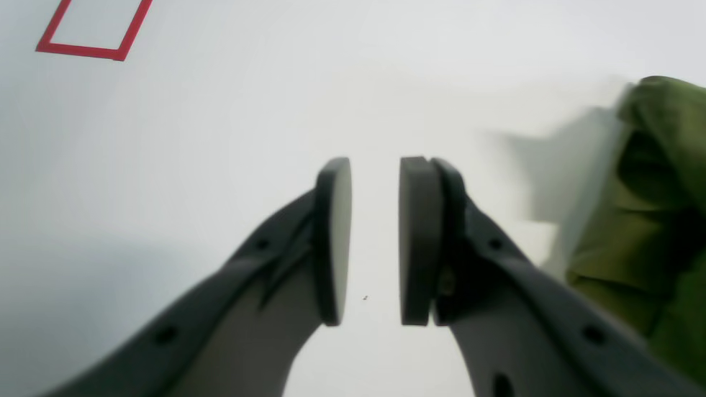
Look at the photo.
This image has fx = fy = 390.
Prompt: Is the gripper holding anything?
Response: No, it's empty.

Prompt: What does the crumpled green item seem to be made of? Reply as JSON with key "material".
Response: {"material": "fabric"}

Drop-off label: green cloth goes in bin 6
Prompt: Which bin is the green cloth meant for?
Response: Bin 6

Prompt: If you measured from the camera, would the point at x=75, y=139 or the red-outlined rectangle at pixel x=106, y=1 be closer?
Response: The point at x=75, y=139 is nearer.

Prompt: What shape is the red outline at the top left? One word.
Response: Rectangle

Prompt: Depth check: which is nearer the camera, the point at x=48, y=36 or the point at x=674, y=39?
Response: Going with the point at x=674, y=39.

